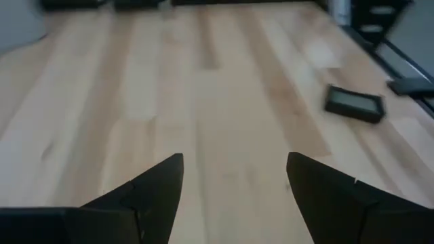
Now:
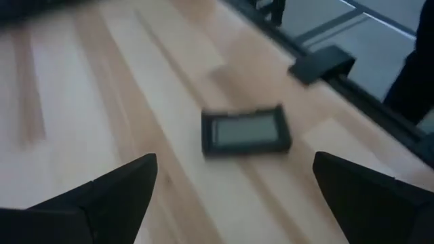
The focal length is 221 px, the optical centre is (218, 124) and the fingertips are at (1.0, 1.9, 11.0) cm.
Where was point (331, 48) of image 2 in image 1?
[423, 80]
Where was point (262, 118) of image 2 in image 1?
[367, 99]
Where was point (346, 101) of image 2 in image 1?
[428, 114]
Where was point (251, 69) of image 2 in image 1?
[358, 74]
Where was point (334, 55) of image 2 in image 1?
[425, 85]
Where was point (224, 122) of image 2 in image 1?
[342, 93]
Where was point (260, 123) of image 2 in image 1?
[364, 100]
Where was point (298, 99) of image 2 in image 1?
[390, 101]
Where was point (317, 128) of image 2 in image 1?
[402, 121]
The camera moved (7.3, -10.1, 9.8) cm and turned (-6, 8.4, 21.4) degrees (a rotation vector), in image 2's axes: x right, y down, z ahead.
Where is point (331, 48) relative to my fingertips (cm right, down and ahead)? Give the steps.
Match in image 1: (423, 80)
Lens distortion: small
Without the rotation = (423, 80) rotated by (6, -8.4, -21.4) degrees = (346, 0)
Parallax in y = 0 - 48 = -48 px
Pixels from centre = 0 - 124 = -124 px
Depth = (focal length × move down - pixels from centre × move ahead) / parallax = (221 × (-10.1) - (-124) × 9.8) / (-48) = (-2232.1 - (-1215.2)) / (-48) = -1016.9 / (-48) = 21.2 cm
Right of the camera ≈ 11.0 cm
Down from the camera ≈ -7.4 cm
From the fingertips = (right, down, depth) - fingertips = (11.0, -7.4, 21.2) - (1.0, 1.9, 11.0) = (10.0, -9.3, 10.2) cm
Would the fingertips close on that exact spot? no
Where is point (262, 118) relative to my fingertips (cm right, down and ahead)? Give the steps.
Match in image 1: (367, 99)
Lens distortion: small
Without the rotation = (367, 99) rotated by (6, -8.4, -21.4) degrees = (306, 34)
Parallax in y = 34 - 118 = -84 px
Pixels from centre = 34 - 124 = -90 px
Depth = (focal length × move down - pixels from centre × move ahead) / parallax = (221 × (-10.1) - (-90) × 9.8) / (-84) = (-2232.1 - (-882)) / (-84) = -1350.1 / (-84) = 16.1 cm
Right of the camera = (x - centre x) × depth / focal length = (262 - 218) × 16.1 / 221 = 3.2 cm
Down from the camera = (y - centre y) × depth / focal length = (118 - 124) × 16.1 / 221 = -0.4 cm
From the fingertips = (right, down, depth) - fingertips = (3.2, -0.4, 16.1) - (1.0, 1.9, 11.0) = (2.2, -2.3, 5.1) cm
Would the fingertips close on that exact spot? no
